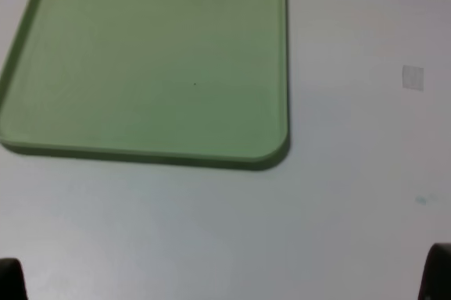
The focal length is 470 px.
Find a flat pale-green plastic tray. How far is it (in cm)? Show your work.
Location: (146, 73)
Opposite edges: (1, 75), (288, 75)
Size in the image = 288 - 1 = 287 px
Physical size ≈ 27.6 cm
Distance from the camera = focal length * physical size / size in the image = 470 * 27.6 / 287 = 45.2 cm
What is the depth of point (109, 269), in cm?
36.9
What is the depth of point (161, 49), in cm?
48.7
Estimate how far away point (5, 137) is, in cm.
43.0
